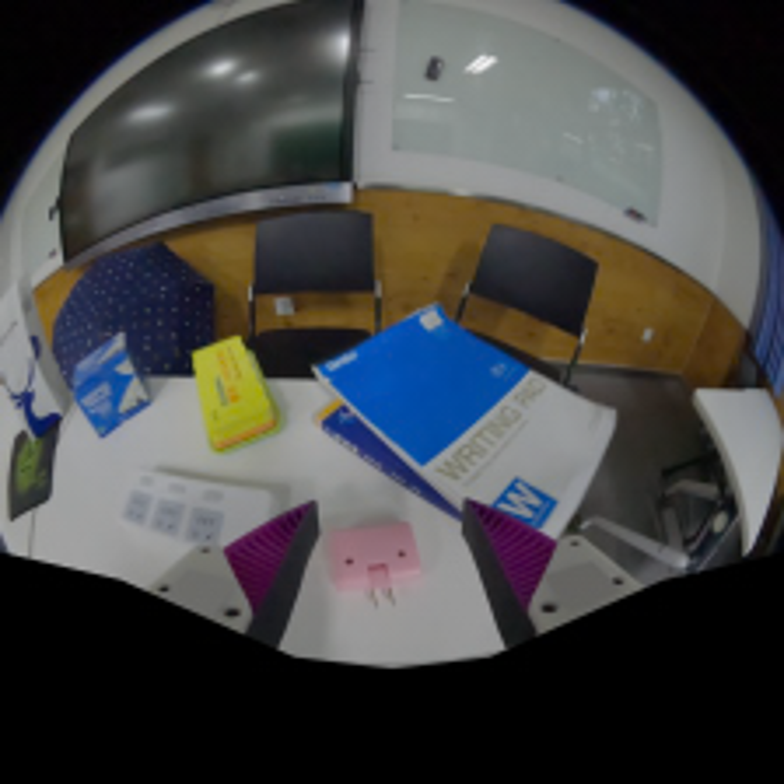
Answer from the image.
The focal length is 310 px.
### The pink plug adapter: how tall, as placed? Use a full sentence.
In this pose, the height of the pink plug adapter is 2.4 centimetres.

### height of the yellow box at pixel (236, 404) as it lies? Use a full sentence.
As it sits, the yellow box at pixel (236, 404) is 4.3 centimetres tall.

